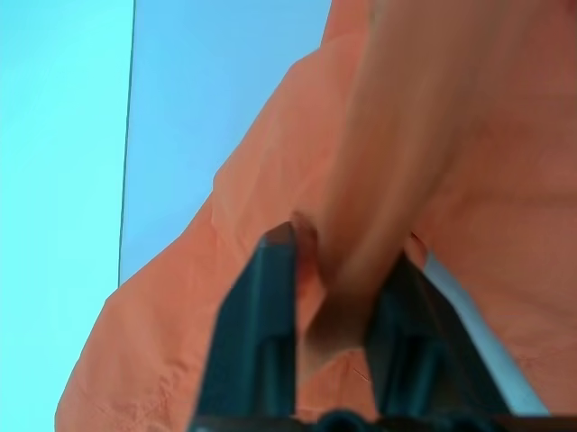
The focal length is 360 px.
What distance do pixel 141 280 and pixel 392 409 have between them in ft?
0.400

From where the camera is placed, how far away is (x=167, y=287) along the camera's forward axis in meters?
0.149

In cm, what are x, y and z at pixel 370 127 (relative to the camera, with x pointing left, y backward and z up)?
(-1.6, -6.7, 1.7)

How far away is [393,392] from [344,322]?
0.016m

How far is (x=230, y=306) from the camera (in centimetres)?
6.8

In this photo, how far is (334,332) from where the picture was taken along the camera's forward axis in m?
0.078

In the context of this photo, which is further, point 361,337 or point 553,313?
point 553,313

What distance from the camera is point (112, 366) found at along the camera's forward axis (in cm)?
14.6

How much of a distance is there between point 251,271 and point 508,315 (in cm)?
11.9

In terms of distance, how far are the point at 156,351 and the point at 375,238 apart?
11.2 cm

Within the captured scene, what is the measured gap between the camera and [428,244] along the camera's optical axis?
0.136 metres

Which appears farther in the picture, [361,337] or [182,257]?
[182,257]

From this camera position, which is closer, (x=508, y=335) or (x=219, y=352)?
(x=219, y=352)

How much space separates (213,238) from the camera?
0.147 m

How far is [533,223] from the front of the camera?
0.134m

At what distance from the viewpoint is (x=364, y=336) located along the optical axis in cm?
7.3

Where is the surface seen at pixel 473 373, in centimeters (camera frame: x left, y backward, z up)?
(-3.3, -6.2, -2.8)

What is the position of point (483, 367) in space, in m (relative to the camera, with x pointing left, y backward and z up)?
(-0.035, -0.063, -0.027)

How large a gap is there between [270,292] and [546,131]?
13.2 centimetres

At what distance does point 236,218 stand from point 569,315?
130 millimetres

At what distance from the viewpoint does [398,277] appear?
6.7 centimetres
